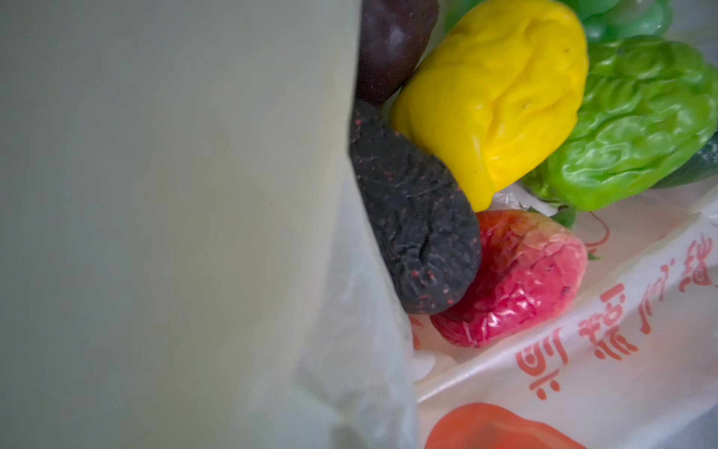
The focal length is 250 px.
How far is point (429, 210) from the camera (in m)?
0.09
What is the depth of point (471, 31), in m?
0.10
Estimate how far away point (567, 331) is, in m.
0.13
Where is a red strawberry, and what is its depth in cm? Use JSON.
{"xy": [534, 259], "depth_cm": 10.5}
